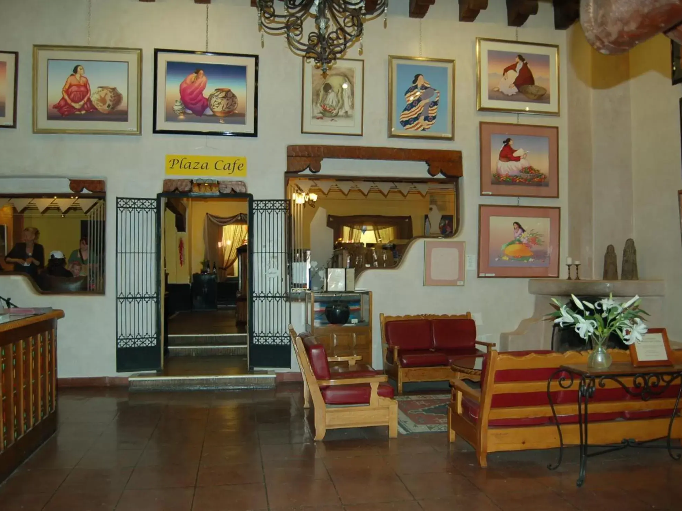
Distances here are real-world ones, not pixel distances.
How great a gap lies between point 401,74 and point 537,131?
232 centimetres

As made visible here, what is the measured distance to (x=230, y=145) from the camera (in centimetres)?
767

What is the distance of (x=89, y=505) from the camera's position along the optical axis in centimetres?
359

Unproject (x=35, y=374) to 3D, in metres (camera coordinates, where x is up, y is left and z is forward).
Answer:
(-1.06, 2.73, 4.66)

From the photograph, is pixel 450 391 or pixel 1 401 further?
pixel 450 391

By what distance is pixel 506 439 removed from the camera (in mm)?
4258

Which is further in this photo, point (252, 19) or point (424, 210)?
point (424, 210)

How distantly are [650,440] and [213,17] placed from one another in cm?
745

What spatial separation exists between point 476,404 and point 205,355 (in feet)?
17.8

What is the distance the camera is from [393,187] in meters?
11.9

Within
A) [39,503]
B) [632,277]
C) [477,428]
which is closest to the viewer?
[39,503]

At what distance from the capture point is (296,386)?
732 centimetres

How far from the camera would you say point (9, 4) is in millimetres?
7267

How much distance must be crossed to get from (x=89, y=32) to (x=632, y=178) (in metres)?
8.21

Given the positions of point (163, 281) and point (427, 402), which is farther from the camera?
point (163, 281)

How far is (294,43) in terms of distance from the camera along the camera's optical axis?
768 cm

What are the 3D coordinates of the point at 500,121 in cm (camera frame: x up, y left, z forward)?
(209, -250, 830)

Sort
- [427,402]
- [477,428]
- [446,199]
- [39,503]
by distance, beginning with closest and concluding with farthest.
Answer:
[39,503], [477,428], [427,402], [446,199]

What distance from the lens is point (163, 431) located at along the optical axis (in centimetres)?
526

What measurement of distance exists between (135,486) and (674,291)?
274 inches

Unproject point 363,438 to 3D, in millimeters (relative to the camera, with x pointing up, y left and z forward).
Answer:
(-1750, -217, 5036)

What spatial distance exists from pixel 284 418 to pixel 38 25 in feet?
20.9

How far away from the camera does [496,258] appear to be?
8.19 metres
